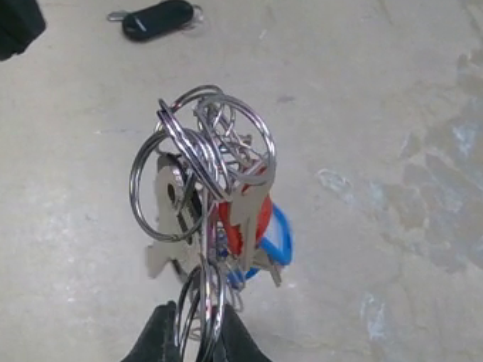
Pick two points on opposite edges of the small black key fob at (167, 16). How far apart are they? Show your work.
Actual span ~ 4.9 cm
Endpoints: (123, 29), (196, 9)
Span in the image = sqrt((196 - 123)**2 + (29 - 9)**2) = 76 px
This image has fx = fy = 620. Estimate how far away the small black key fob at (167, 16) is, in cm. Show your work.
Depth = focal length * actual span / span in the image = 620 * 4.9 / 76 = 40.0 cm
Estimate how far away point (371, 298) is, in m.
0.313
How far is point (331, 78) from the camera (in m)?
0.384
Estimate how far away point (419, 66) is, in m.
0.395
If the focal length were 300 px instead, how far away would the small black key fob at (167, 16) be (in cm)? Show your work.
Depth = focal length * actual span / span in the image = 300 * 4.9 / 76 = 19.3 cm
